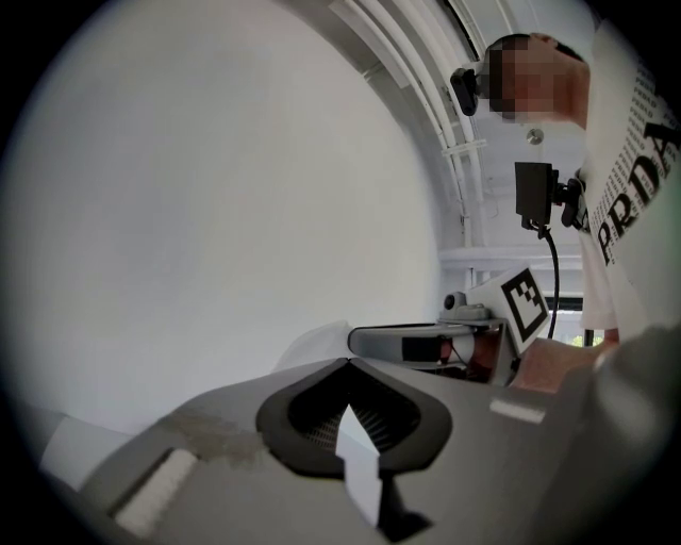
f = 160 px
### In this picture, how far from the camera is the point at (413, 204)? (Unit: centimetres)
113.6 cm.

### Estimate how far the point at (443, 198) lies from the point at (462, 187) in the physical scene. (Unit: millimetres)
452 mm.

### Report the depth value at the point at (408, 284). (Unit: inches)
42.6 in.

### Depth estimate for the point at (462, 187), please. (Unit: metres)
1.442 m.

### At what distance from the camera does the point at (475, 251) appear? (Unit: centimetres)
145.0 cm.

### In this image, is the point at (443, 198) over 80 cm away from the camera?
Yep.

